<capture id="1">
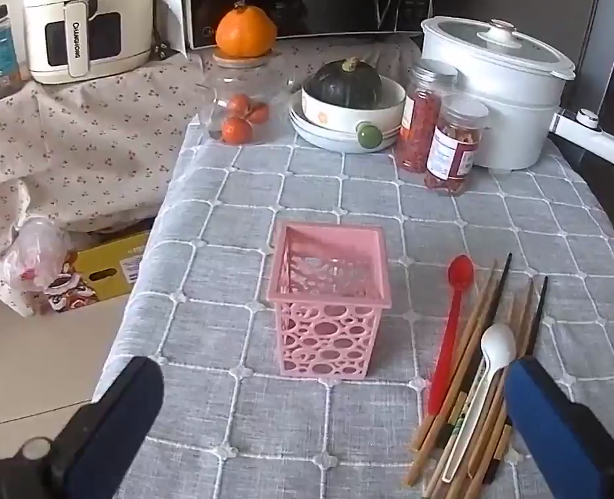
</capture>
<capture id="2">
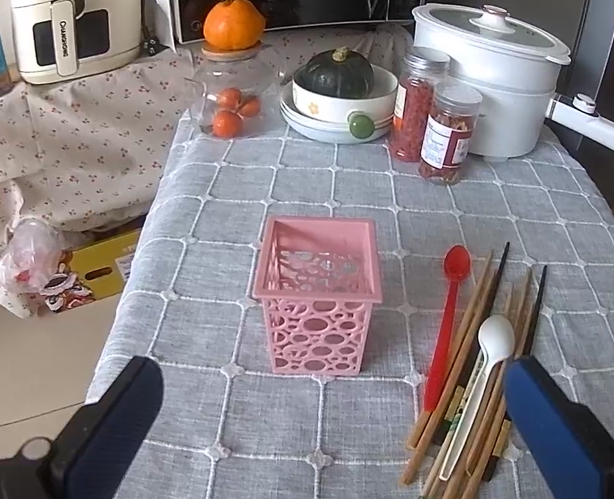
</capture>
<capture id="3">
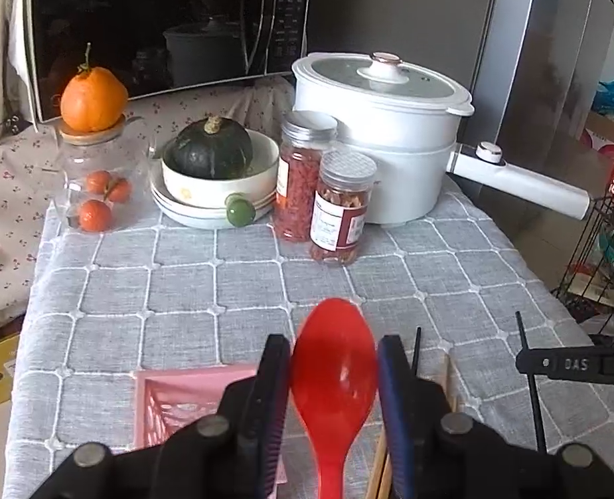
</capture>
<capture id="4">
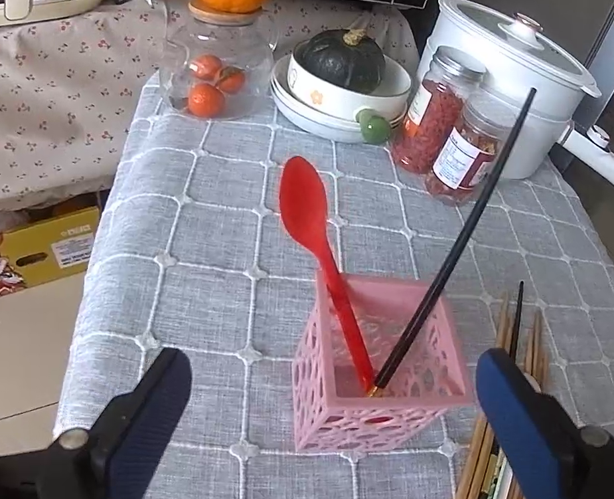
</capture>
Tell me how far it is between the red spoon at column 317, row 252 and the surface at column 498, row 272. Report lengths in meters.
0.266 m

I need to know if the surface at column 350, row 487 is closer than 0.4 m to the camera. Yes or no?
yes

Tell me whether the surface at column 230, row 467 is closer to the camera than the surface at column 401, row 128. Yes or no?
yes

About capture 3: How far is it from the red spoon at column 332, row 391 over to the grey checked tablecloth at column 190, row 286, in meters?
0.324 m

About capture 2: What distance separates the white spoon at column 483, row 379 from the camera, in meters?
0.290 m

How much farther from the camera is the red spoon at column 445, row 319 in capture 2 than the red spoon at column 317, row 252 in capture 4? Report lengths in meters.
0.131 m

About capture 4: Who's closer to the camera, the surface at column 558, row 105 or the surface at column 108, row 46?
the surface at column 558, row 105

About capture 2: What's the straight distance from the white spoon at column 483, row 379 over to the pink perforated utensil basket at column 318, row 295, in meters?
0.160 m

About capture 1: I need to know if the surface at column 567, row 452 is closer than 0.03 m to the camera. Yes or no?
no

